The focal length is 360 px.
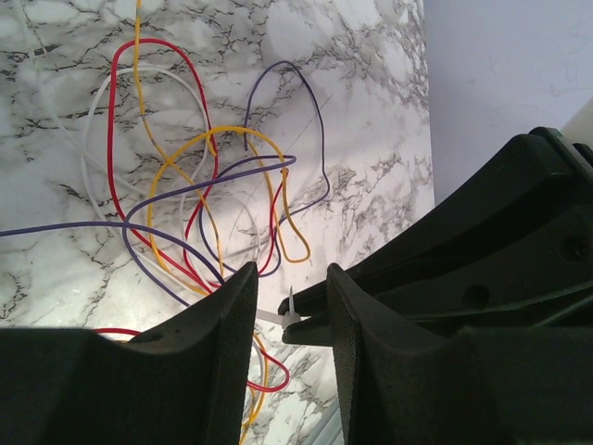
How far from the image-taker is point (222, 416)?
0.263 ft

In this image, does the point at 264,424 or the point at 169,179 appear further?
the point at 264,424

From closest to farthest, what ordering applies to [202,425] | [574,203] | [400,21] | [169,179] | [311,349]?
1. [202,425]
2. [574,203]
3. [169,179]
4. [311,349]
5. [400,21]

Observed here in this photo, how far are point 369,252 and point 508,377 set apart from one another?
39.4 centimetres

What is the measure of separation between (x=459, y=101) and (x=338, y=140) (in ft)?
1.348

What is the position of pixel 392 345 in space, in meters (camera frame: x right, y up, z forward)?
(0.018, -0.022, 0.067)

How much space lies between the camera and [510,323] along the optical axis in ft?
0.434

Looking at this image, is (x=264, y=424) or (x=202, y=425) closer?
(x=202, y=425)

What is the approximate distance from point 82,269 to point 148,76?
0.103 m

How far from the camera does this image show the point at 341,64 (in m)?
0.358

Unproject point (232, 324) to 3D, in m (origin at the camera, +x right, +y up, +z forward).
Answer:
(-0.016, -0.025, 0.091)

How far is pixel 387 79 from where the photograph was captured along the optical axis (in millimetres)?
456

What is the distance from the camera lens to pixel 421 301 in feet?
0.441

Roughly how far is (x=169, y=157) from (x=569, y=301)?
19.0 cm

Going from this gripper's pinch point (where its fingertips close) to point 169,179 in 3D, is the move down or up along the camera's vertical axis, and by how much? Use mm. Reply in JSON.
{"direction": "up", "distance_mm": 42}

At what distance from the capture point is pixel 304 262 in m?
0.311

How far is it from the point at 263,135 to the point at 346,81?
15.5 cm

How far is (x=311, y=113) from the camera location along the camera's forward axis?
0.316 metres

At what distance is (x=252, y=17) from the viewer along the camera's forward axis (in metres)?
0.252

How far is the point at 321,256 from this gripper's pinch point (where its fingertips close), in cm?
18.7

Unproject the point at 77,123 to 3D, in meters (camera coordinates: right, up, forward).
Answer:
(-0.098, 0.045, 0.161)

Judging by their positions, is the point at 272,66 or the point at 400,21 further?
the point at 400,21

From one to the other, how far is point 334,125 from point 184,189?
19.9cm

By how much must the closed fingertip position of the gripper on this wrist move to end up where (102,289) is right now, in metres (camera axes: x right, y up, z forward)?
(-0.086, -0.013, 0.022)

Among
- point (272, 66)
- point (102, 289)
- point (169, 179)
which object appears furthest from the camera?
point (272, 66)

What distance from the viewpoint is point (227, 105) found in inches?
9.25

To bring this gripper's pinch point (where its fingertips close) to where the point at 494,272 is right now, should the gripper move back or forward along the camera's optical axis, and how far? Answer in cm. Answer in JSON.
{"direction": "back", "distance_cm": 2.8}
